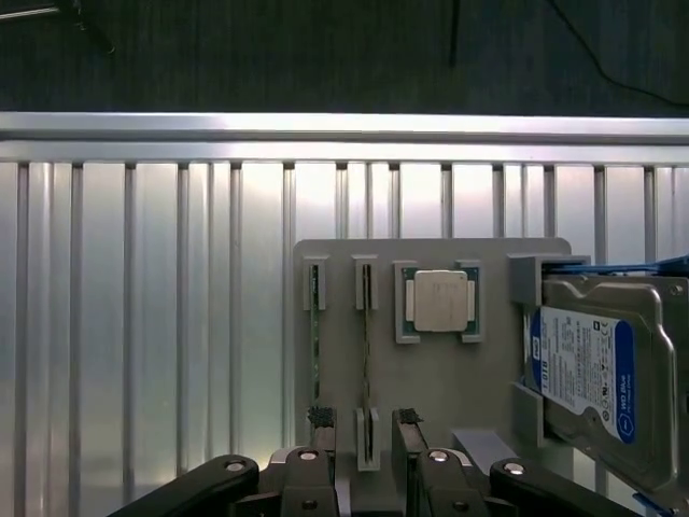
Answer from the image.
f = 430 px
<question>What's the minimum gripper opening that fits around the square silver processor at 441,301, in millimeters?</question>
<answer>38 mm</answer>
